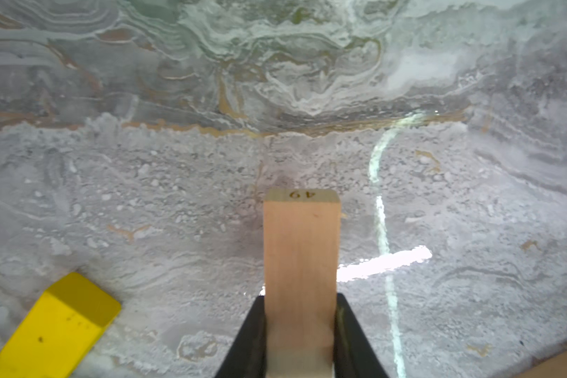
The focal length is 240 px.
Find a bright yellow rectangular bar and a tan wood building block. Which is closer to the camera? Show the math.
Bright yellow rectangular bar: at (74, 311), depth ≈ 10.5 cm
Tan wood building block: at (301, 213), depth ≈ 7.4 cm
Compare the depths: 7.4 < 10.5
Closer: tan wood building block
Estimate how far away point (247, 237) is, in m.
0.120
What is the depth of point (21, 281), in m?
0.118
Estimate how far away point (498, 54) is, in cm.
11.1
